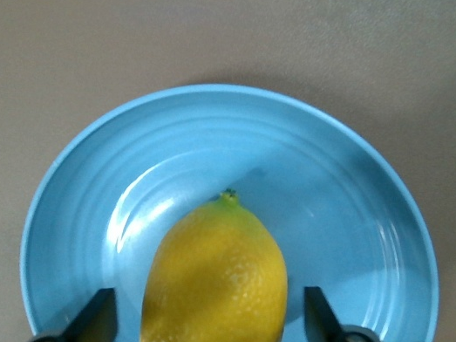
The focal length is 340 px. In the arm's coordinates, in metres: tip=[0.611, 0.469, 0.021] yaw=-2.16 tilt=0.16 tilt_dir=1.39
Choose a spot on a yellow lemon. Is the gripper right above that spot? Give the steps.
Yellow lemon: pixel (214, 291)
Where the gripper would land: (210, 293)
Gap right in the image ~ 0.009 m
Gap up in the image ~ 0.021 m
Image right, in the arm's axes = (cos(yaw), sin(yaw)) = (cos(-2.16), sin(-2.16)) = (-0.556, -0.831)
Image up, in the arm's axes = (-sin(yaw), cos(yaw)) = (0.831, -0.556)
Move = gap right * image right + gap up * image up = 0.009 * (-0.556, -0.831) + 0.021 * (0.831, -0.556) = (0.012, -0.019) m
Target = tip + move = (0.611, 0.469) + (0.012, -0.019) = (0.623, 0.450) m
Length of the move = sqrt(0.012**2 + (-0.019)**2) = 0.022 m
Lined up (within 0.02 m)? 0.022 >= 0.02, so no
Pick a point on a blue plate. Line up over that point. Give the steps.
Blue plate: pixel (335, 187)
Where the gripper would land: (210, 293)
Gap right in the image ~ 0.057 m
Gap up in the image ~ 0.053 m
Image right, in the arm's axes = (cos(yaw), sin(yaw)) = (cos(-2.16), sin(-2.16)) = (-0.556, -0.831)
Image up, in the arm's axes = (-sin(yaw), cos(yaw)) = (0.831, -0.556)
Move = gap right * image right + gap up * image up = 0.057 * (-0.556, -0.831) + 0.053 * (0.831, -0.556) = (0.012, -0.077) m
Target = tip + move = (0.611, 0.469) + (0.012, -0.077) = (0.623, 0.392) m
Length of the move = sqrt(0.012**2 + (-0.077)**2) = 0.078 m
Lined up before the move (within 0.02 m)? 0.078 >= 0.02, so no
